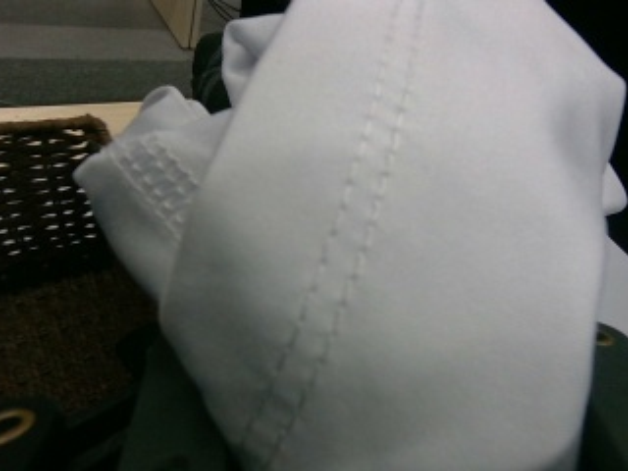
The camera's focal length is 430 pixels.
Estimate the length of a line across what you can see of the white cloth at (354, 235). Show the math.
Actual size ≈ 8.6 cm
Edges: (106, 235), (605, 235)
Size in pixels = 605 - 106 = 499 px
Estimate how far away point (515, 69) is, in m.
0.07
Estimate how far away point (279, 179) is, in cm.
6.2
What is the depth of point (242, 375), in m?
0.06
